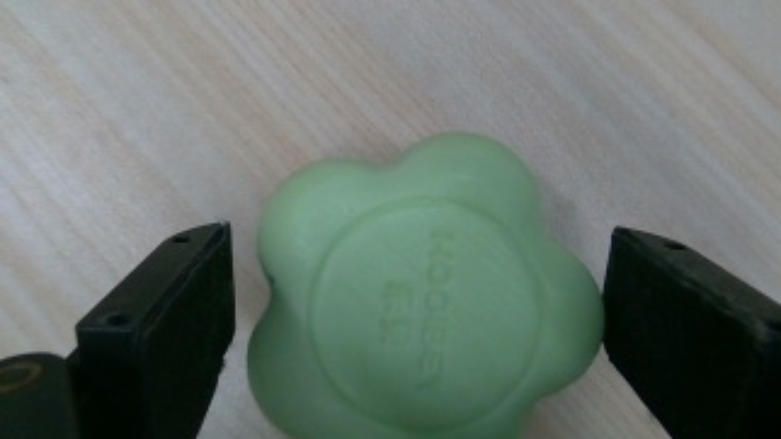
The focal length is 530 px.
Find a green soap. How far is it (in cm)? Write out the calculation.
Position in the image: (428, 328)
Edge pixels: (273, 294), (601, 326)
Size in pixels = √((601 − 273)² + (326 − 294)²) = 330 px
True size ≈ 5.7 cm
Distance from the camera = focal length × true size / size in pixels = 530 × 5.7 / 330 = 9.2 cm
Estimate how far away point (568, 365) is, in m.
0.090
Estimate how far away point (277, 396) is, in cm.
9.0
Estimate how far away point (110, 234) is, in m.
0.122
